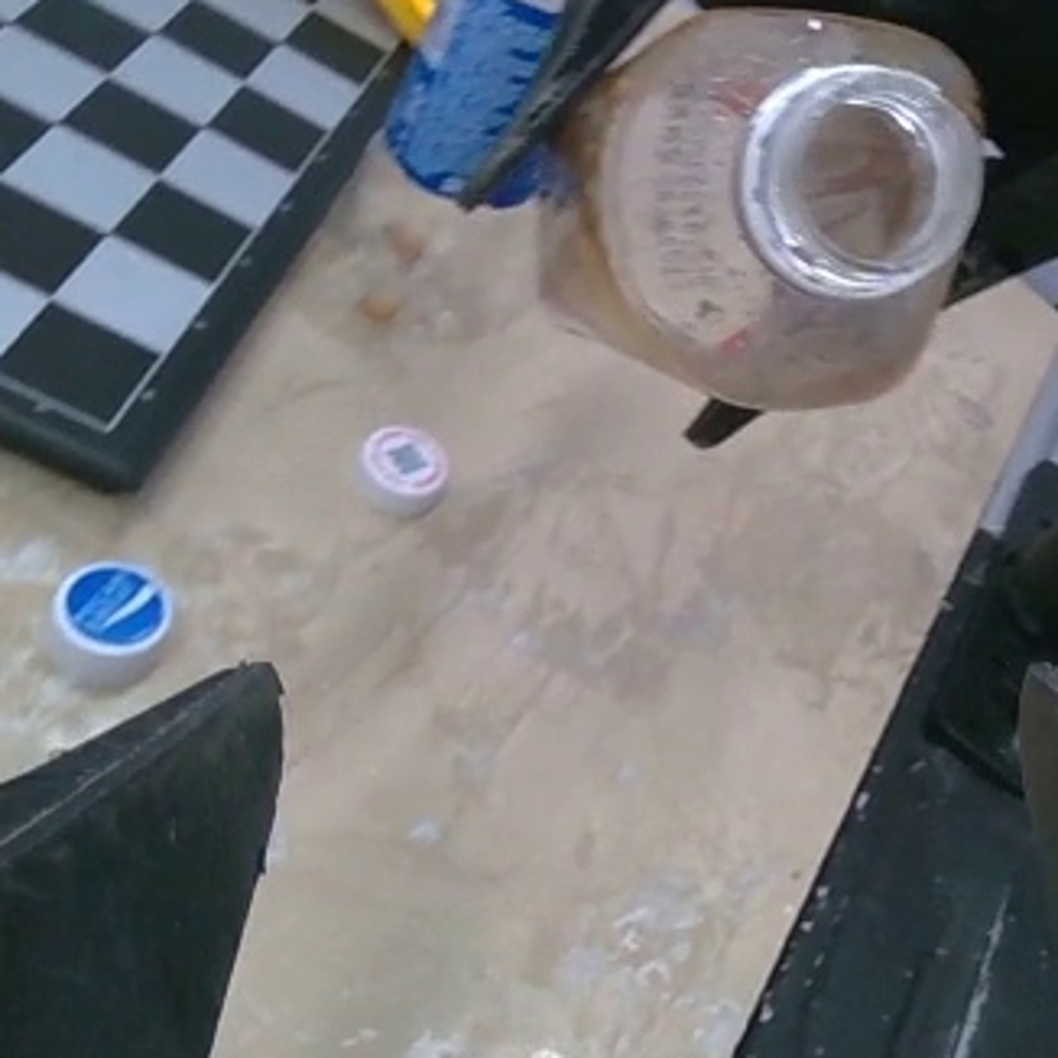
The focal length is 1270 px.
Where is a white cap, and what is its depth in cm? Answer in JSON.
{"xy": [115, 611], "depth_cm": 33.2}
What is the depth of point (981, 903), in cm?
43.2
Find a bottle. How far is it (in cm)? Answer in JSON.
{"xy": [764, 189], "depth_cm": 17.4}
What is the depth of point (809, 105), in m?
0.17
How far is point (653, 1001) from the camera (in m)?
0.36
